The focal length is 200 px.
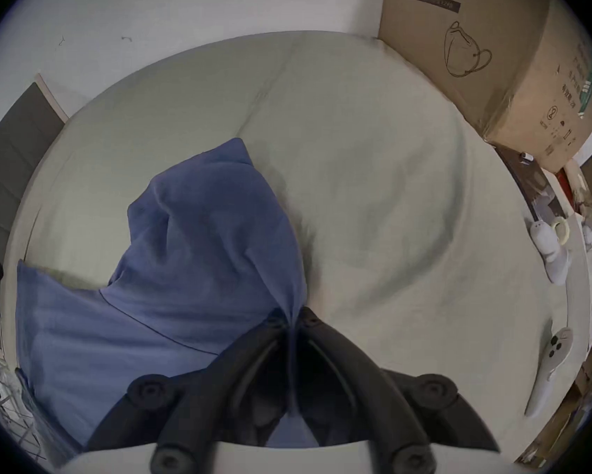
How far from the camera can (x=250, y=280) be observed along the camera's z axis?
0.422 ft

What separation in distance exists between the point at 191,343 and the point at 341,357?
109 mm

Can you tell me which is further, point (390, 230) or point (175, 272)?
point (390, 230)

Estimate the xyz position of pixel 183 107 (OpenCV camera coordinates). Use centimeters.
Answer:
(-17.4, -19.8, 23.1)

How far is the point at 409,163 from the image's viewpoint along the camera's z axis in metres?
0.18

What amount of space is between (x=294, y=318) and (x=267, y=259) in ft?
0.15

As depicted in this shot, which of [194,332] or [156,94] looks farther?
[156,94]

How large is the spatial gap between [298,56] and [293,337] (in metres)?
0.46

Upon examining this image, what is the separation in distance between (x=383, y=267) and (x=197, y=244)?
0.451 feet

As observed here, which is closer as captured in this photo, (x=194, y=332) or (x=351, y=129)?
(x=194, y=332)

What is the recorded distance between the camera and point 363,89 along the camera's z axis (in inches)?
9.25

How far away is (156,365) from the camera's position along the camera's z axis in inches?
4.30

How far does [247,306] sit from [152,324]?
0.269ft

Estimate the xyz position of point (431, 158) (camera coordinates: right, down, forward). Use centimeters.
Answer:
(15.5, -8.7, 18.1)

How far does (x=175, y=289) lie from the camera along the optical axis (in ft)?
0.41

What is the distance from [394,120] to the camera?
8.09 inches

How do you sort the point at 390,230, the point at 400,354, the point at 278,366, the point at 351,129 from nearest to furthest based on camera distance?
1. the point at 278,366
2. the point at 400,354
3. the point at 390,230
4. the point at 351,129

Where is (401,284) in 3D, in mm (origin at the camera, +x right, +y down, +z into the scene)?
(79, 36, 134)

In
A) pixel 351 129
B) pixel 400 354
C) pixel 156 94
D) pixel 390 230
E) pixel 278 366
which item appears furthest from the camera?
pixel 156 94

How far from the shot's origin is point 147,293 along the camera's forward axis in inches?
4.82

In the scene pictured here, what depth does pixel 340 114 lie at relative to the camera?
0.678 ft

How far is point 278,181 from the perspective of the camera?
169mm

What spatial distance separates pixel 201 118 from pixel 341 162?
0.631 ft
